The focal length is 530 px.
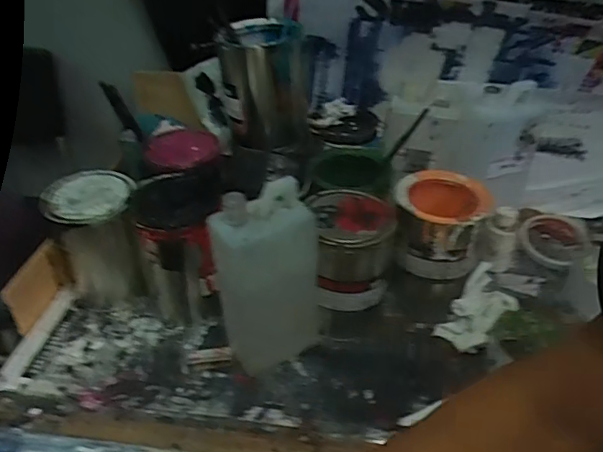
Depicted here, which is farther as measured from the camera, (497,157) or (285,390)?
(497,157)

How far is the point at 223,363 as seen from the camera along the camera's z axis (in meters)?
0.60

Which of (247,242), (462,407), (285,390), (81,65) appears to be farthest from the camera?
(81,65)

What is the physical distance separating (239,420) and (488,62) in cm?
54.4

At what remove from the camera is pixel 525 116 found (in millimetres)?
698

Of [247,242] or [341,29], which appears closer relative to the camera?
[247,242]

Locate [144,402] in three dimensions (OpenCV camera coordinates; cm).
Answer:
(-17.0, 19.1, 57.0)

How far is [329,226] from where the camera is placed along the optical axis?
0.58 metres

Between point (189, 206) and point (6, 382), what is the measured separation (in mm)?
286

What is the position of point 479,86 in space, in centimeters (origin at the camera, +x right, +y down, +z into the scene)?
(24.6, -19.3, 73.0)

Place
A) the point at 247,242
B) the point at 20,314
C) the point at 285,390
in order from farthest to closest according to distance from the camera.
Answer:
1. the point at 20,314
2. the point at 285,390
3. the point at 247,242

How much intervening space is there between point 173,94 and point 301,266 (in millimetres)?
458

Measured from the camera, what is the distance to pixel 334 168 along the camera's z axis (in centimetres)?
71.3

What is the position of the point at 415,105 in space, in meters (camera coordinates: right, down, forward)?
(0.152, -0.161, 0.705)

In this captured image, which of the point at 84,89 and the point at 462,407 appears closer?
the point at 462,407

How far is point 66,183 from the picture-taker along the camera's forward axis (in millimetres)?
642

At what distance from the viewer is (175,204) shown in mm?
597

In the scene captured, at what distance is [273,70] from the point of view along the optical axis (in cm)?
63.8

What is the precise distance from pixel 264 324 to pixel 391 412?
0.577ft

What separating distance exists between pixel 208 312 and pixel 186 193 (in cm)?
15.6

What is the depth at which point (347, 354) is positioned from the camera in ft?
2.02

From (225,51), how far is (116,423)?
443 millimetres

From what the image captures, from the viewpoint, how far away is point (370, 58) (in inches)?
29.17
